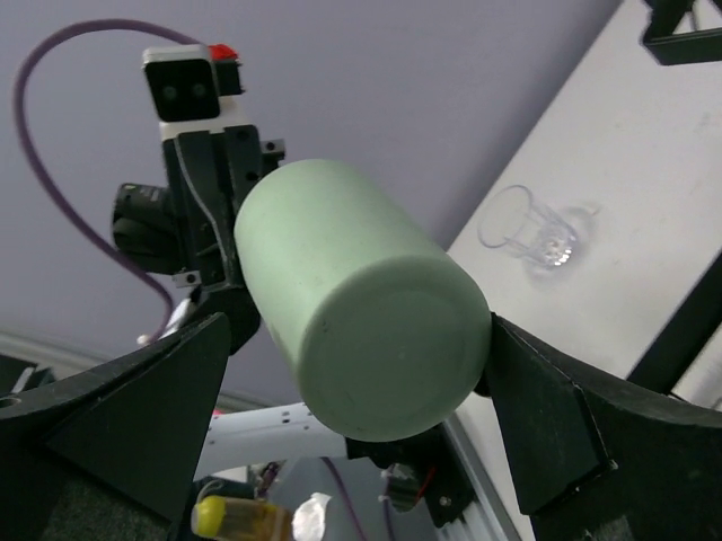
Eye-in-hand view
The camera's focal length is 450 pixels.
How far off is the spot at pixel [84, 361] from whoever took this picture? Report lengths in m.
0.721 meters from the camera.
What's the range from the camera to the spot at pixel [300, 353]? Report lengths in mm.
Roughly 119 millimeters from the viewpoint.
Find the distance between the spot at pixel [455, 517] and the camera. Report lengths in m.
Close to 0.517 meters.
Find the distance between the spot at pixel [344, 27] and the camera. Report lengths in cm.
I'd say 62.1 centimeters.
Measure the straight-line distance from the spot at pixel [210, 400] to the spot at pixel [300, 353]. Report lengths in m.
About 0.037 meters.
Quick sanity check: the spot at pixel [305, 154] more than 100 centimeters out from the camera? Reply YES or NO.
NO
